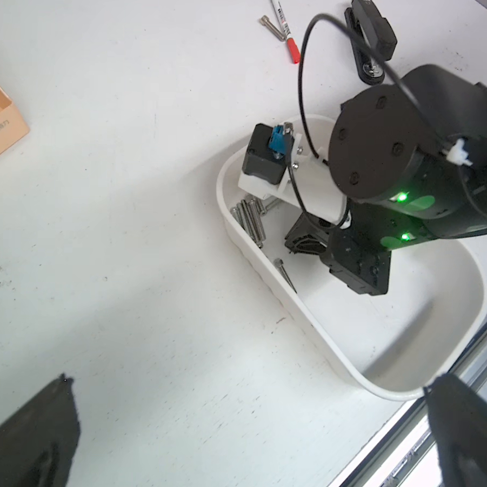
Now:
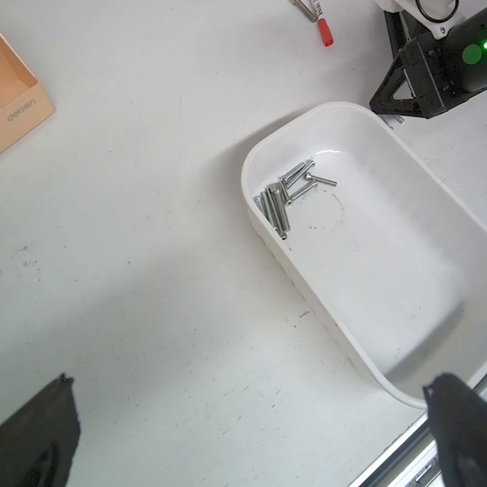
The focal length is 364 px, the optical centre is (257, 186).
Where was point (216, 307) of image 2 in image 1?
[194, 317]
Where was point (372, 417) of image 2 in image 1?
[349, 416]
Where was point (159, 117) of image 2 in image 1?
[134, 135]
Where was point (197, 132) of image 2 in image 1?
[172, 148]
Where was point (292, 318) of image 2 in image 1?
[269, 325]
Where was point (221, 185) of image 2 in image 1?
[197, 198]
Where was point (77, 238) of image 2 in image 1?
[52, 256]
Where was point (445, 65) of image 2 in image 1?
moved
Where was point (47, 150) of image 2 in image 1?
[21, 170]
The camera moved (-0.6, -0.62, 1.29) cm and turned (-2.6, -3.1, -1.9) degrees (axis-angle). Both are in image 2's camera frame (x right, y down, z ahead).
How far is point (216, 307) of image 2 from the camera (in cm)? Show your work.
In image 1: (194, 317)
Lens distortion: small, but non-square pixels can throw off triangulation
Depth ≈ 33.2 cm
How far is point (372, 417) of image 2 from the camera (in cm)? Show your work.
In image 1: (349, 416)
Lens distortion: small, but non-square pixels can throw off triangulation
Depth ≈ 30.4 cm
